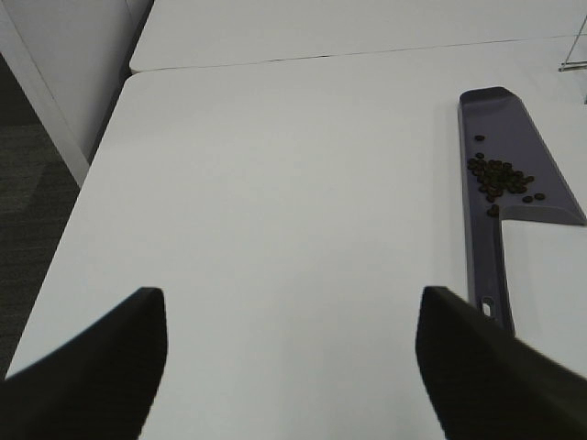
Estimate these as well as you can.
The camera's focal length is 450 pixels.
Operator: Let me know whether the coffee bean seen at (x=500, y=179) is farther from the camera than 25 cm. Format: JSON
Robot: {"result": true}
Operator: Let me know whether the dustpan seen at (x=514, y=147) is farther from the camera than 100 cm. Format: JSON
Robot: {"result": false}
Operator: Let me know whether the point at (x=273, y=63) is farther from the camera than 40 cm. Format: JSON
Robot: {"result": true}
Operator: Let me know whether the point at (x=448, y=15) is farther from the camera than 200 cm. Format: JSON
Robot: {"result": false}
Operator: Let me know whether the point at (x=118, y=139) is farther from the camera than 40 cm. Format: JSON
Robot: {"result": true}
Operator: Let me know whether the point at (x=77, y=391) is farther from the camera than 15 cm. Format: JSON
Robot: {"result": false}
